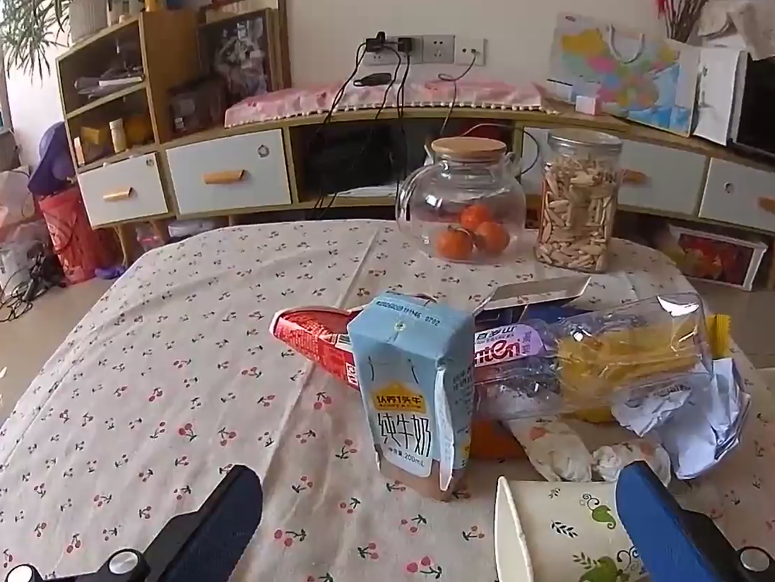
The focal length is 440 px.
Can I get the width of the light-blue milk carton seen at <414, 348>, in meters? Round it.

0.06 meters.

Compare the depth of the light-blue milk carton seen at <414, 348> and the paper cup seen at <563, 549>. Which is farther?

The light-blue milk carton.

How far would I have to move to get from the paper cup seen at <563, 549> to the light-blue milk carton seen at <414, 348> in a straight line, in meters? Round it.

0.10 meters.

